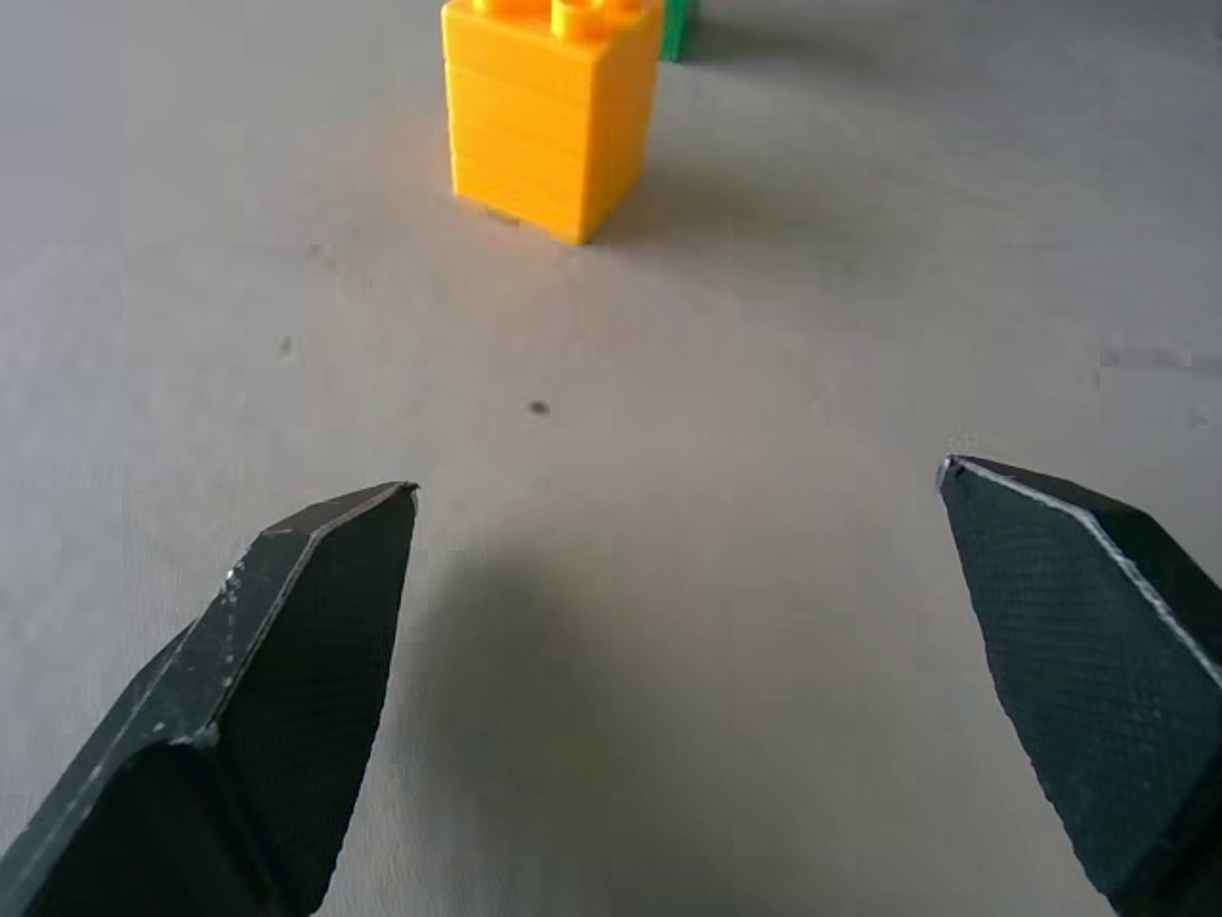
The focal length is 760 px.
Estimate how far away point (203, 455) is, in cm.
11.8
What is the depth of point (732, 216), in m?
0.17
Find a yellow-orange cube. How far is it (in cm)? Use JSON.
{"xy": [552, 113], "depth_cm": 14.0}
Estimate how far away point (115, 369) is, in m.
0.13
